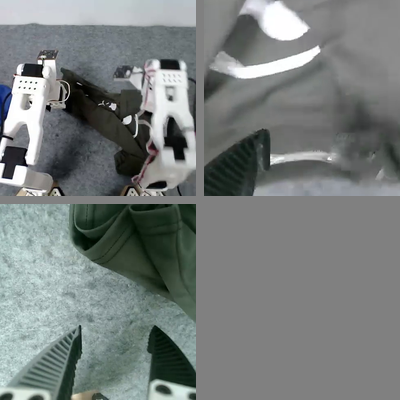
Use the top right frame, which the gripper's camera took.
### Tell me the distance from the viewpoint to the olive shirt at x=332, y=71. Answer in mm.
The olive shirt at x=332, y=71 sits about 189 millimetres away.

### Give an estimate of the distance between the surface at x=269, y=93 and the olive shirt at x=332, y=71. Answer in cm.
Straight line: 4.8 centimetres.

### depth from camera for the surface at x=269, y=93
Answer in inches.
The camera is 7.7 inches from the surface at x=269, y=93.

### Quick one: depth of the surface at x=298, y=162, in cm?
Around 22.8 centimetres.

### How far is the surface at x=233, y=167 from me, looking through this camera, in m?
Its depth is about 0.103 metres.

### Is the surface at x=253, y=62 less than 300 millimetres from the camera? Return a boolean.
True

